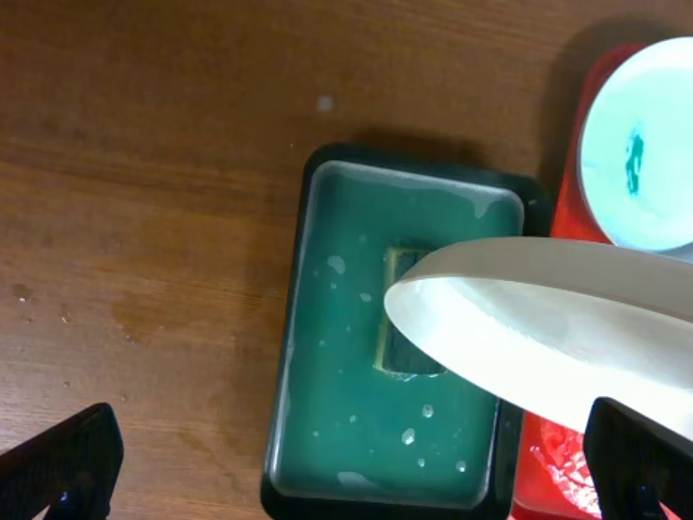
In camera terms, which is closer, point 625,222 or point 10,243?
point 10,243

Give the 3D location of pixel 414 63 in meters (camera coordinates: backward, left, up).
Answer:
(-0.383, -0.055, 0.160)

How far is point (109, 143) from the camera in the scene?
35.4cm

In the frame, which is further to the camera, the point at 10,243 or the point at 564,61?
the point at 564,61

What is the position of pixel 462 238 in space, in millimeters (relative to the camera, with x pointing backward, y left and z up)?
(-376, -92, 17)

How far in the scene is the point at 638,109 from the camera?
394mm

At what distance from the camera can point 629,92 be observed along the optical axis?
39.0cm

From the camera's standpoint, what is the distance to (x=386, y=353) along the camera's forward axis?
35.8cm

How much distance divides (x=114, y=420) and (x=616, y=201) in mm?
415

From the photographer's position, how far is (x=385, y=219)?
1.210 ft

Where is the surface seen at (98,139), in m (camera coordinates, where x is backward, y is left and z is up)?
(-0.353, 0.184, 0.090)

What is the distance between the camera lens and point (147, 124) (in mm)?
357

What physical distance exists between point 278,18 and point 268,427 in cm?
31.7

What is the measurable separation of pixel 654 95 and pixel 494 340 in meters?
0.295

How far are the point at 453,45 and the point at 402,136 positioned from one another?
0.089 m

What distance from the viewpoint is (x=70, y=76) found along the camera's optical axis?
35.1 cm

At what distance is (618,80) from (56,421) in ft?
1.683

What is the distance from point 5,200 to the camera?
0.344m

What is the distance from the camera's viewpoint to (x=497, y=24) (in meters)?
0.392

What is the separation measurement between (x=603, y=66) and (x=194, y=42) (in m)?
0.337
